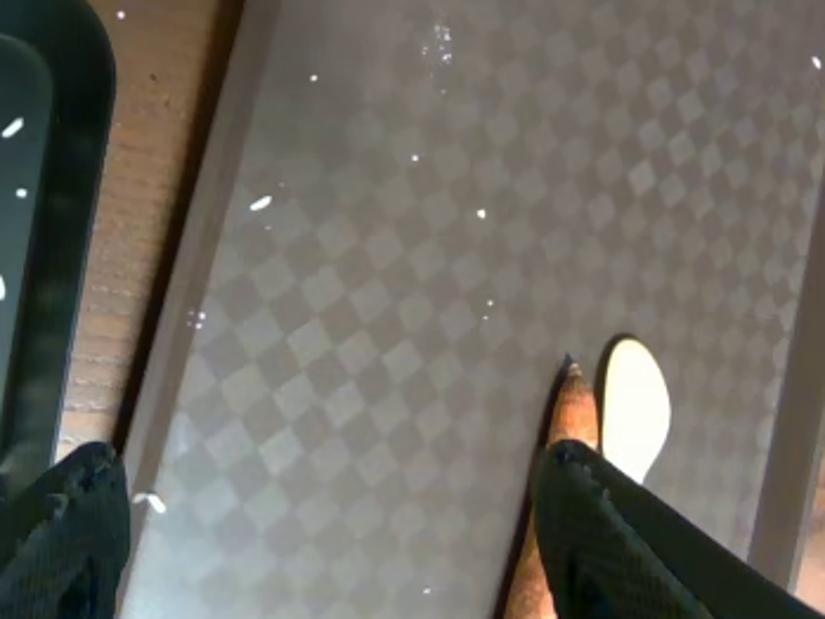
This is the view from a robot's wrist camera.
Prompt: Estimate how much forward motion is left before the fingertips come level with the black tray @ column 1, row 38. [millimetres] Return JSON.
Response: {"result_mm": 132}

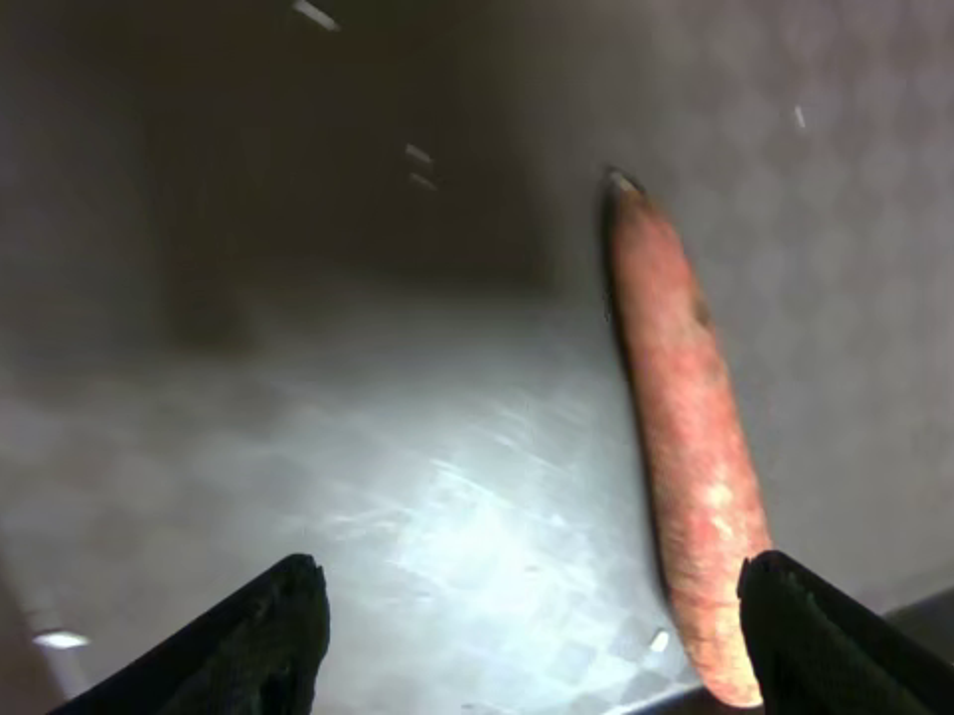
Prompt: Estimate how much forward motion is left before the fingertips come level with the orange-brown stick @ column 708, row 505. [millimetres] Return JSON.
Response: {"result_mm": 43}

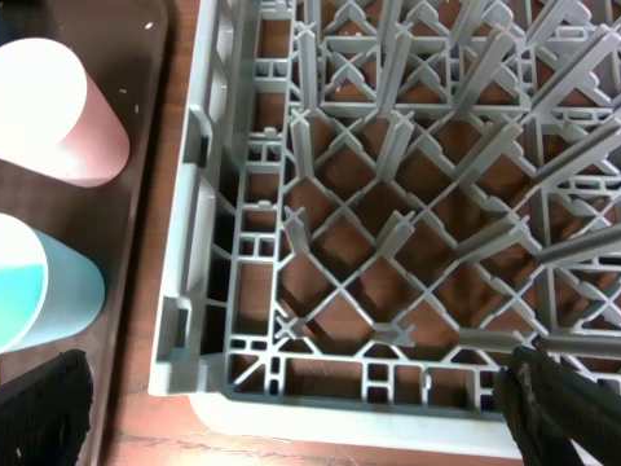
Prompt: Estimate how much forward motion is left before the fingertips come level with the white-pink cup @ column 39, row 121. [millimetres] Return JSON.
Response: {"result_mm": 193}

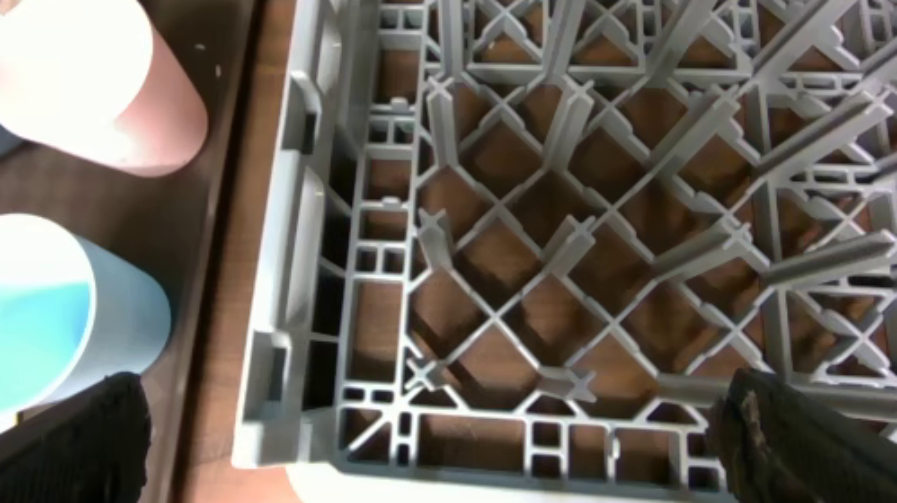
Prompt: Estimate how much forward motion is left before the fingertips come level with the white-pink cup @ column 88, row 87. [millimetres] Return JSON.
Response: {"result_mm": 196}

